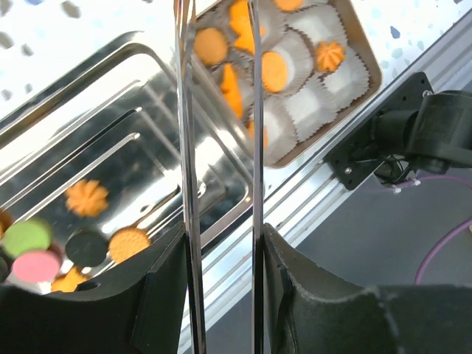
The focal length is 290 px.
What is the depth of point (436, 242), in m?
0.514
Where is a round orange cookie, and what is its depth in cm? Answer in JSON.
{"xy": [128, 241], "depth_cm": 34.3}
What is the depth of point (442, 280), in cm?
54.2
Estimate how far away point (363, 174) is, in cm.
42.7
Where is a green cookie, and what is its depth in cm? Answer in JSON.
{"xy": [28, 235], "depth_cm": 31.1}
